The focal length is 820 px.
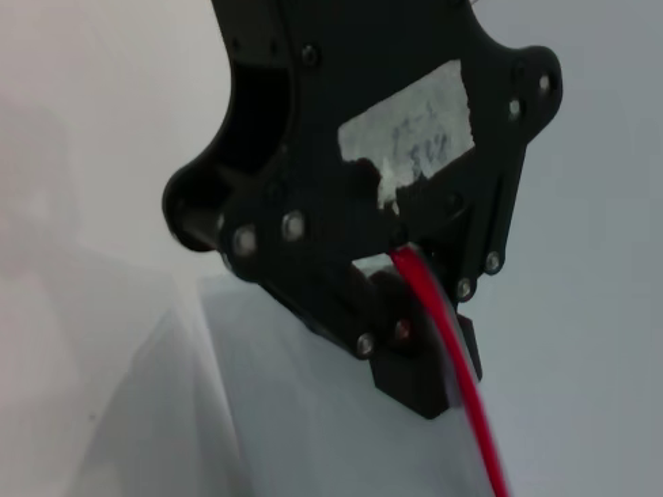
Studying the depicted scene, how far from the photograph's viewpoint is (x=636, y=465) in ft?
1.298

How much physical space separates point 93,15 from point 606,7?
0.274m

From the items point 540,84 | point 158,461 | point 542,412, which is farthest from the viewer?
point 542,412

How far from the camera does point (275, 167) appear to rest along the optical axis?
13.0 centimetres

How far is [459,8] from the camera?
0.137 m

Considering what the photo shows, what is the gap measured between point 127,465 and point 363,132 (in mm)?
252

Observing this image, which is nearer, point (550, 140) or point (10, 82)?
point (10, 82)

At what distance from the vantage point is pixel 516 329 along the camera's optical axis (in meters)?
0.454

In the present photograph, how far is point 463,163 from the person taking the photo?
0.148m

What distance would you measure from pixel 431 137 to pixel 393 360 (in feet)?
0.158

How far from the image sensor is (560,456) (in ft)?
1.390

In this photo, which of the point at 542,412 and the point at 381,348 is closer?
the point at 381,348

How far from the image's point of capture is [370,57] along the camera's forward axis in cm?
13.1

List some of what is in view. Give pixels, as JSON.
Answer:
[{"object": "zipper", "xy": [474, 402]}, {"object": "bag", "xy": [319, 466]}]

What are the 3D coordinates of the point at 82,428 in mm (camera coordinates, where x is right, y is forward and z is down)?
(-99, 337, 72)

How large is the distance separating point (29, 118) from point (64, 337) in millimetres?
102

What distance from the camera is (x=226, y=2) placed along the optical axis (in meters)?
0.132

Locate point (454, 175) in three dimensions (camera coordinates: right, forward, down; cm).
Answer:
(2.2, 14.8, -1.3)
